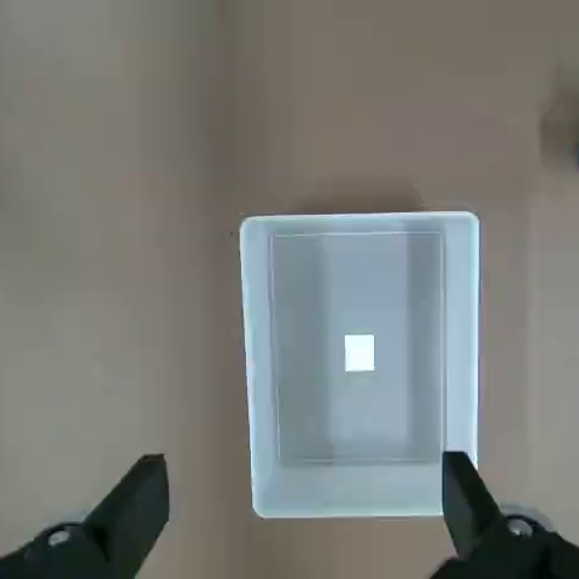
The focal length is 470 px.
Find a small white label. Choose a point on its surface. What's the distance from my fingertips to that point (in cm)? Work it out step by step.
Where the fingertips would meet: at (308, 455), depth ≈ 15.6 cm
Small white label: at (360, 352), depth ≈ 57.6 cm
Ahead = object depth − fingertip depth = 57.6 − 15.6 = 42.0 cm
Right of the fingertips ≈ 4.0 cm
Down from the fingertips ≈ 2.1 cm
Distance = √(ahead² + right² + down²) = √(42.0² + 4.0² + 2.1²) = 42.2 cm
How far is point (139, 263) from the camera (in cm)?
57.3
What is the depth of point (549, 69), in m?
0.539
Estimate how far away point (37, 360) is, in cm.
58.9
